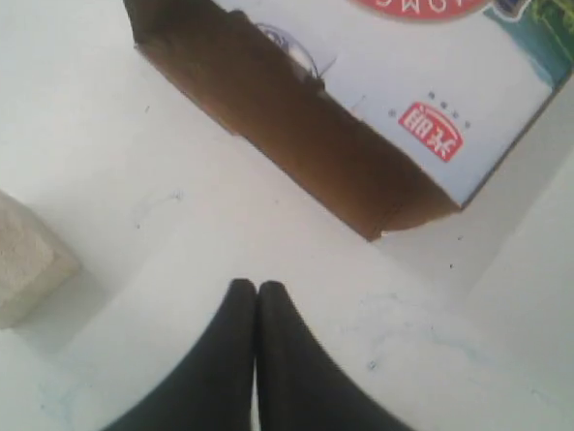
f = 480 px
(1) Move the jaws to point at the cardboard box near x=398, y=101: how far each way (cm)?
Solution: 6.5 right, 4.2 up
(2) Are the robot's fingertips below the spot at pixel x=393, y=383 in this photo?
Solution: no
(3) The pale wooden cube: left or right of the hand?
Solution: left
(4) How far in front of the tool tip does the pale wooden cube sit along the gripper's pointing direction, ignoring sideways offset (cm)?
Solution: 13.4
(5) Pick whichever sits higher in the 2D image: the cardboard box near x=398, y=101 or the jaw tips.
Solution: the cardboard box near x=398, y=101
